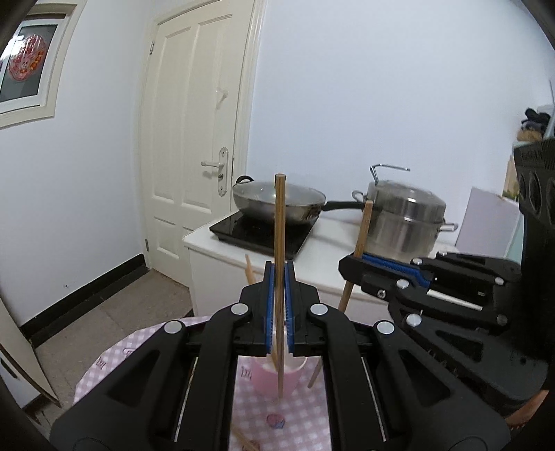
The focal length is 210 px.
### Camera-to-surface at 430,221 range?
A: 49.0 centimetres
B: 15.6 centimetres
C: 22.8 centimetres
D: 33.4 centimetres
A

### Is it the surface at 132,167 or the surface at 252,113 that's farther from the camera?
A: the surface at 252,113
B: the surface at 132,167
B

### How far off is the surface at 387,324 from whoever took this picture?
A: 6.7 centimetres
B: 11.2 centimetres
A

### Please tell me the depth of the surface at 412,73 as seen from the camera.
A: 28.0 centimetres
B: 60.4 centimetres
B

### What is the distance between the camera and the surface at 269,287?
A: 9.9 centimetres
B: 5.5 centimetres
A

